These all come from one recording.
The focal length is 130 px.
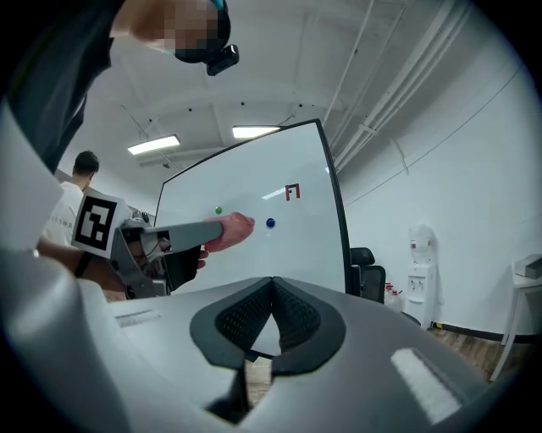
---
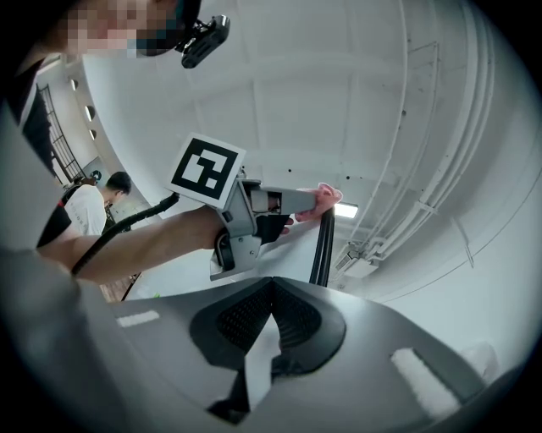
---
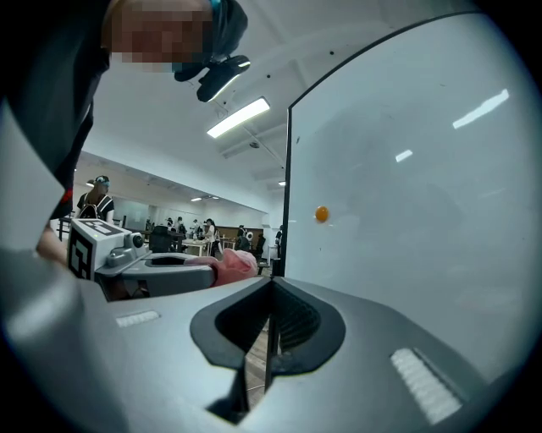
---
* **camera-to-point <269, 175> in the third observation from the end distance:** 0.476 metres
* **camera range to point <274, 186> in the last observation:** 4.739 metres
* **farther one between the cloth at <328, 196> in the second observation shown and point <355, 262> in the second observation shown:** Point <355, 262> in the second observation shown
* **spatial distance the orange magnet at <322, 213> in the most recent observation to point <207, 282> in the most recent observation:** 0.260 metres
